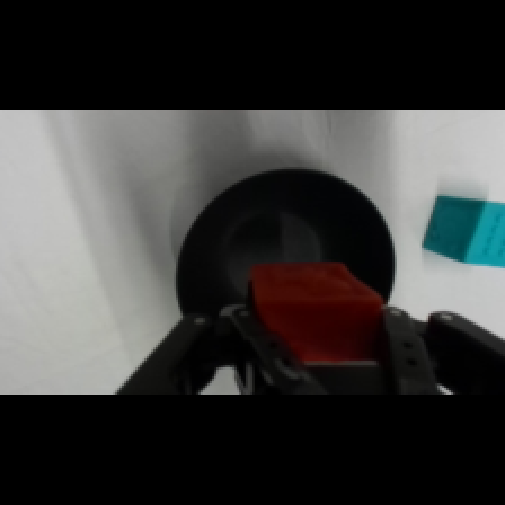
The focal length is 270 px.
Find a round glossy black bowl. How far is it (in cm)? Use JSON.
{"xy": [294, 215], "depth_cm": 25.4}
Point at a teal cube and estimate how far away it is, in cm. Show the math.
Position in the image: (463, 231)
Endpoints: (463, 260), (471, 202)
Span in pixels = sqrt((471 - 463)^2 + (260 - 202)^2) = 59 px
Real span: about 5.0 cm
Distance from the camera = focal length * real span / span in pixels = 270 * 5.0 / 59 = 22.9 cm
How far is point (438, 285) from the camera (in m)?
0.29
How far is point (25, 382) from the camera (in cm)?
28.0
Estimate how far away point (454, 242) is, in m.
0.25
